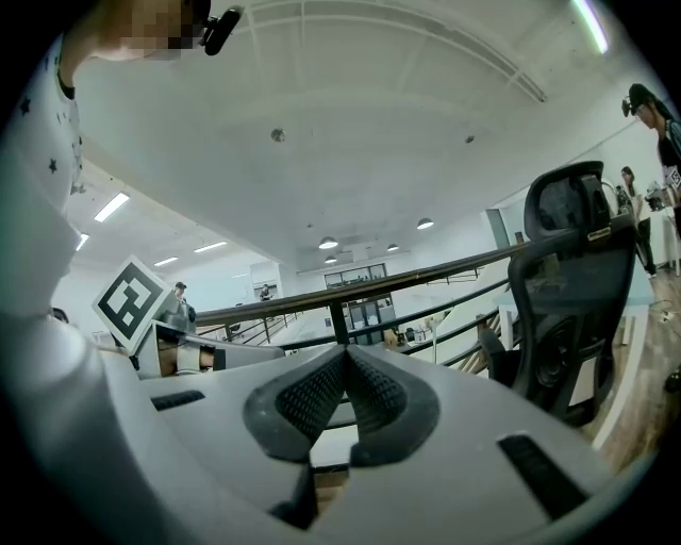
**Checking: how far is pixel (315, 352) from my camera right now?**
Approx. 91 mm.

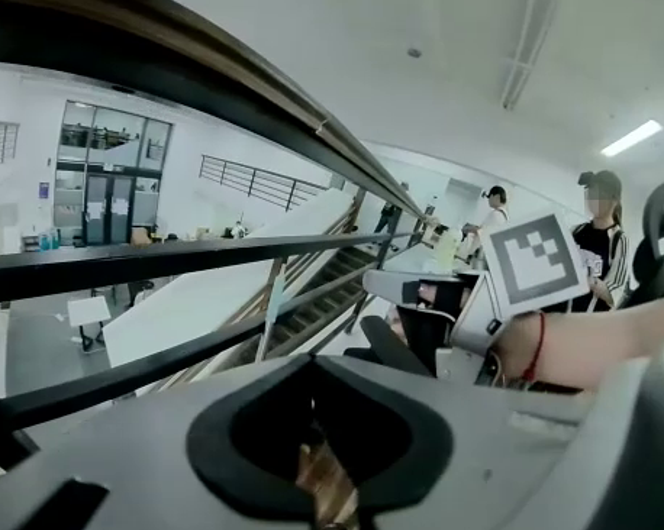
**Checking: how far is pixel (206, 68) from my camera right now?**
Approx. 123 mm.

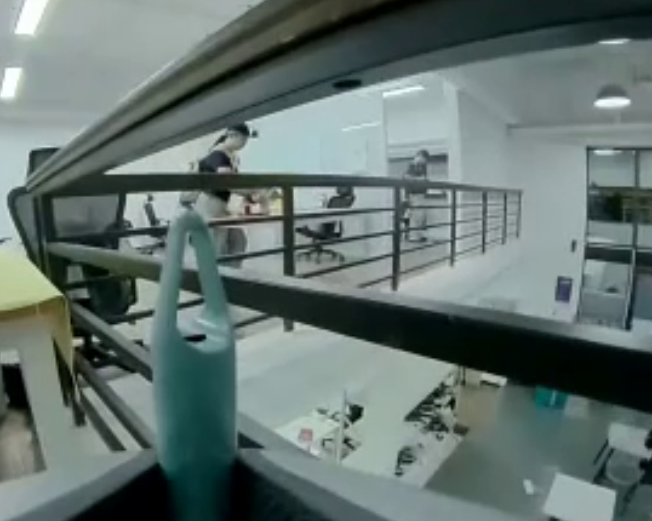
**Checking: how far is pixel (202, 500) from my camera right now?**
Approx. 87 mm.

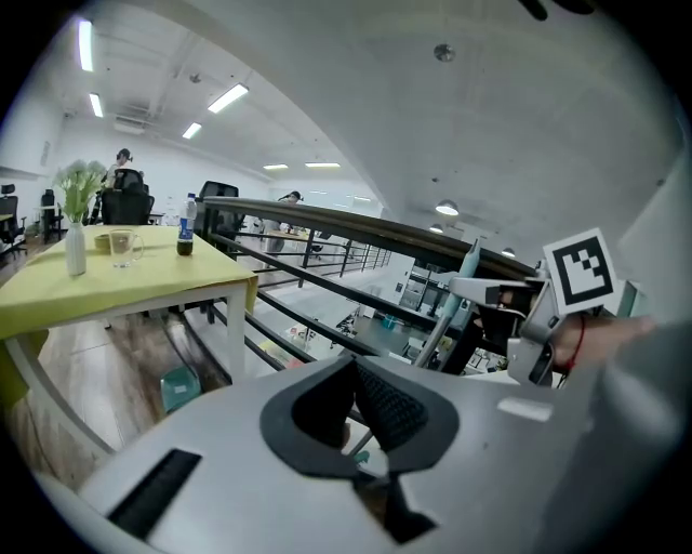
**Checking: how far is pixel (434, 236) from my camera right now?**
Approx. 381 mm.

